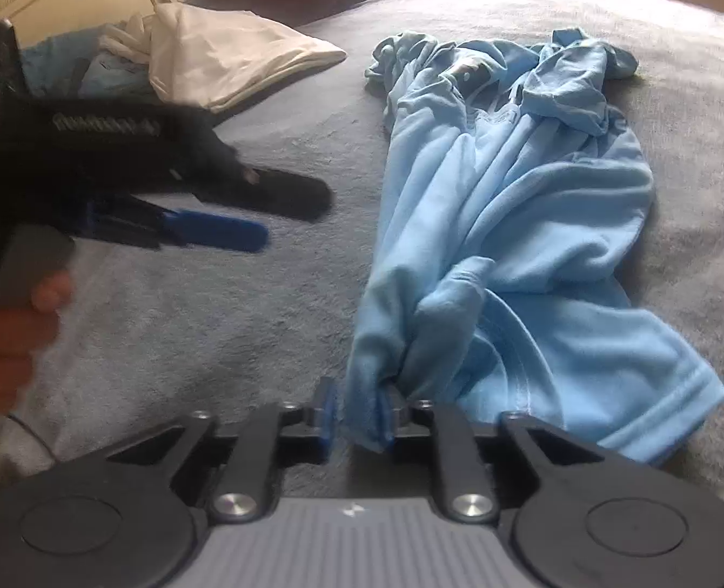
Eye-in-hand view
Q1. What's the z-distance of the shirt at 502,215 from the camera, in inches? A rough figure will do.
A1. I'd estimate 7 inches.

Q2. Distance from the shirt at 502,215 to the spot at 676,226, in inches? A rough figure will do.
A2. Straight line: 4 inches.

Q3. checking depth order, the spot at 611,584 or the spot at 453,152 nearer the camera?
A3. The spot at 611,584 is nearer.

